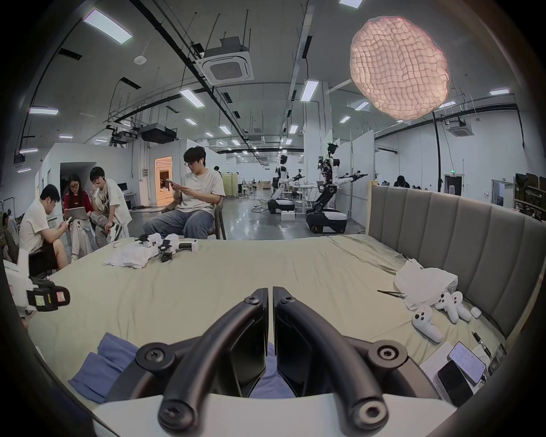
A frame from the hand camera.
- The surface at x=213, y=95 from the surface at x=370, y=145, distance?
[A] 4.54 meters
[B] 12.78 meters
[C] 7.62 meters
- A
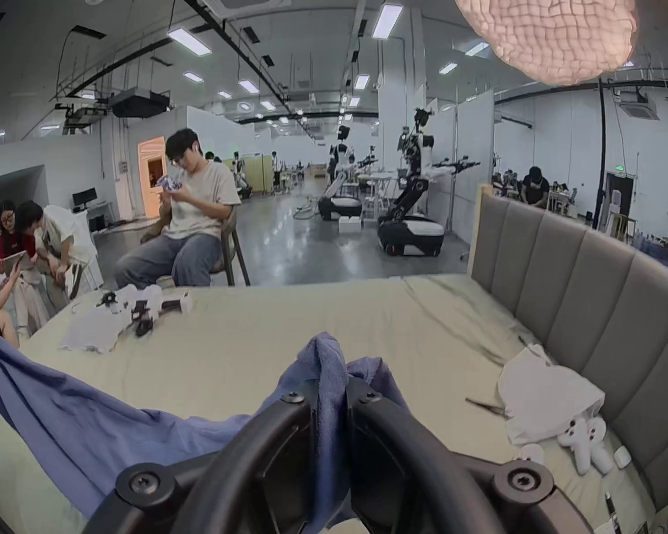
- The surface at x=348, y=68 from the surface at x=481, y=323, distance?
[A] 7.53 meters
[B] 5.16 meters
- A
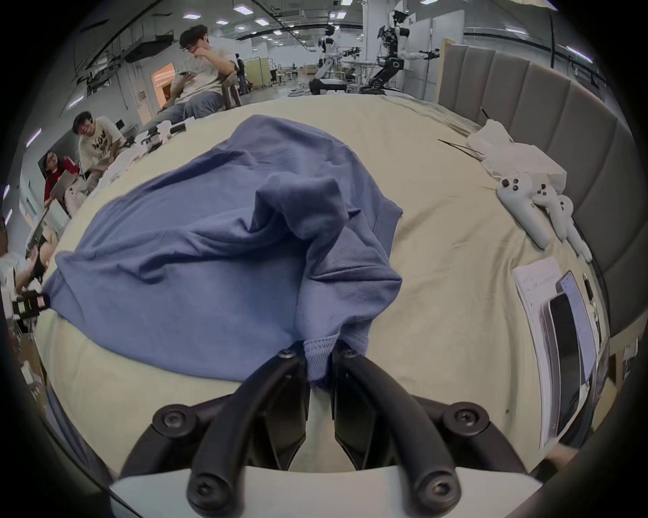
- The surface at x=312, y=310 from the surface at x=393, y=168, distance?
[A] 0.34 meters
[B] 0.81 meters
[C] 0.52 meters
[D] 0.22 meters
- D
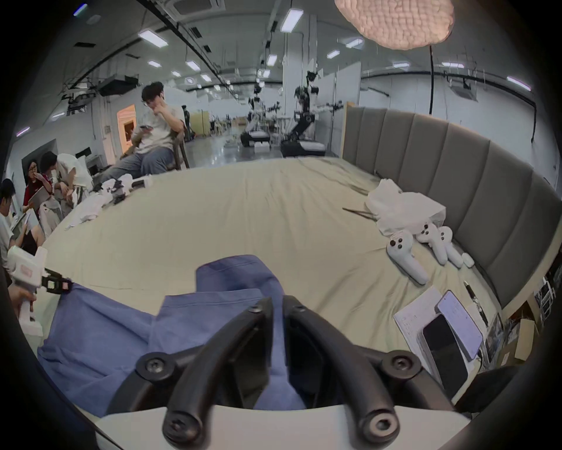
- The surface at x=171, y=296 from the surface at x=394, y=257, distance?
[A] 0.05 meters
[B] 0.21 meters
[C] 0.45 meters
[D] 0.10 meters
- C
